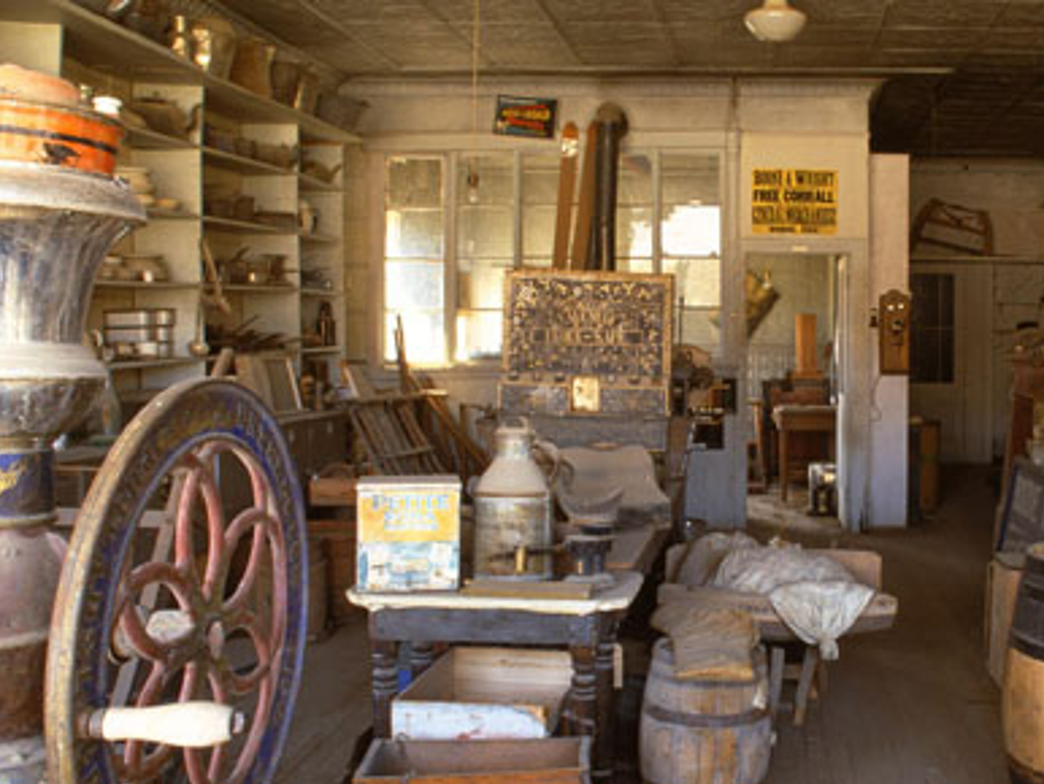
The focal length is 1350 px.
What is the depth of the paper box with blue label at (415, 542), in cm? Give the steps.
Endpoints: (408, 476), (408, 592)
Physical size ≈ 32.6 cm
Apparent size = 592 − 476 = 116 px
Depth = focal length × physical size / apparent size = 1350 × 32.6 / 116 = 379.4 cm
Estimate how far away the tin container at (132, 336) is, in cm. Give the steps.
Endpoints: (102, 336), (172, 334)
Physical size ≈ 36.6 cm
Apparent size = √((172 − 102)² + (336 − 334)²) = 70 px
Depth = focal length × physical size / apparent size = 1350 × 36.6 / 70 = 705.9 cm
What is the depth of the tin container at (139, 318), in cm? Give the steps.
Endpoints: (102, 319), (176, 317)
Physical size ≈ 38.7 cm
Apparent size = √((176 − 102)² + (319 − 317)²) = 74 px
Depth = focal length × physical size / apparent size = 1350 × 38.7 / 74 = 706.0 cm
